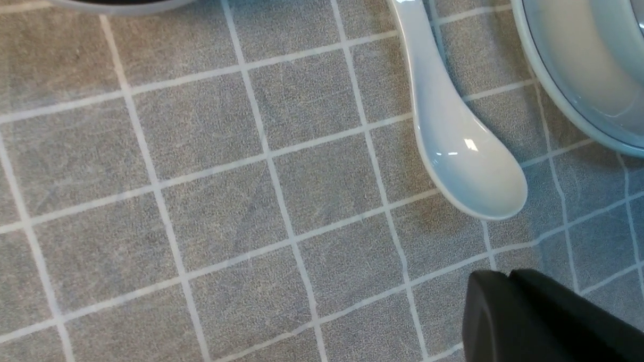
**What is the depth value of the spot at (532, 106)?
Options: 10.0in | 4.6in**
10.0in

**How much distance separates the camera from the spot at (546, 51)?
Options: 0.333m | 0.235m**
0.235m

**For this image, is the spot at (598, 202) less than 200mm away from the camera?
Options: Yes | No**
No

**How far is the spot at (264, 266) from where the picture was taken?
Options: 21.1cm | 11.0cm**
21.1cm

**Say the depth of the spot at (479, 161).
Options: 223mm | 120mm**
223mm

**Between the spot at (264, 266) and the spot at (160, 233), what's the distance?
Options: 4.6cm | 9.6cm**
4.6cm

